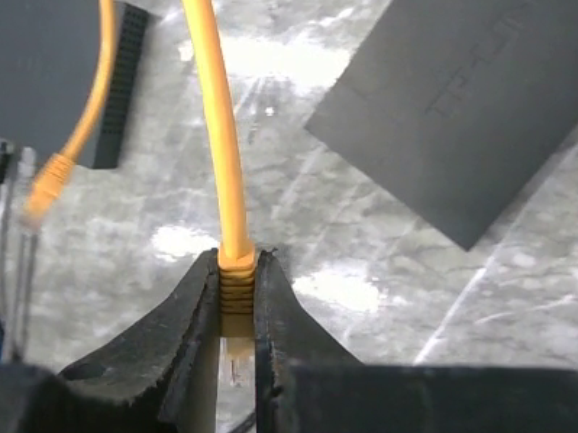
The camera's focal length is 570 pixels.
distance camera the surface at (403, 125)
A rough figure will do. about 269 mm
The surface at (236, 267) and the surface at (504, 245): how much farther off is the second one? A rough figure will do. about 156 mm
What depth does the camera see the surface at (300, 200) at? A rough figure will do. about 316 mm
The surface at (403, 125) and the surface at (236, 267): distance? A rough figure will do. about 166 mm
How far is the surface at (574, 362) from where the picture was taken? A rough figure will do. about 277 mm
please estimate depth for the surface at (410, 148)
A rough figure will do. about 269 mm
